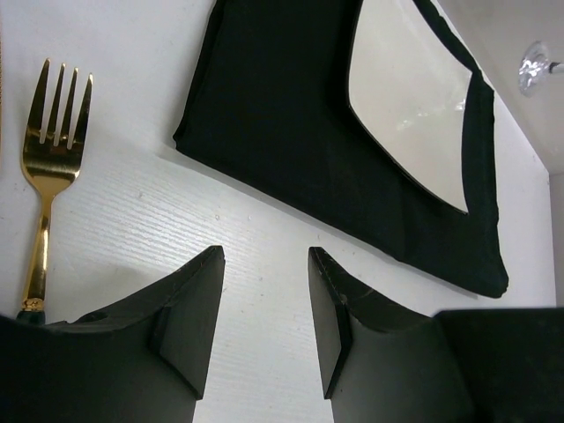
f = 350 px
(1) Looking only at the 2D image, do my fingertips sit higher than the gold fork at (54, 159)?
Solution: no
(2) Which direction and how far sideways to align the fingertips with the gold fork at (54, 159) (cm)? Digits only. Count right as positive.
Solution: -10.2
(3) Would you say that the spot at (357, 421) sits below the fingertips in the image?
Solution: yes
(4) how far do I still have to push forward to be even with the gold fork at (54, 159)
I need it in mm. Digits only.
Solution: 40
